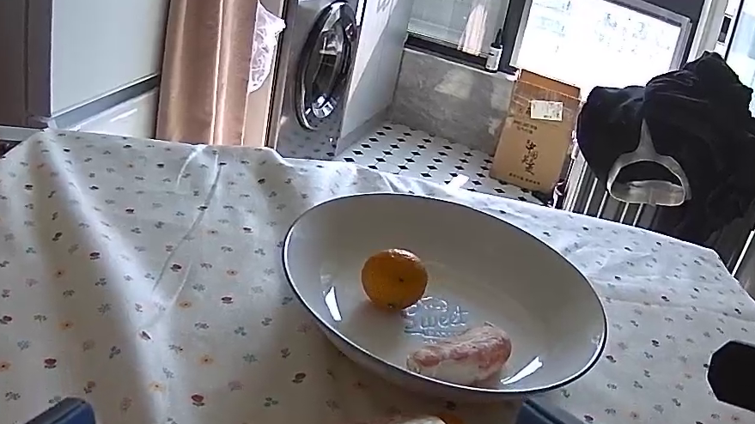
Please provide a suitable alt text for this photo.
A shallow white dish holding a round orange fruit and a pinkish-white item rests on a cloth-covered table in a bright room.
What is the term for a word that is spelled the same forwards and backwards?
Such a word is called a palindrome.
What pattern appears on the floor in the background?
The floor has white tiles with small black diamond shapes.
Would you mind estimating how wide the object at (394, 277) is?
Approx. 4.1cm.
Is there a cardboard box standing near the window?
Yes, a brown cardboard box stands on the floor near the window.
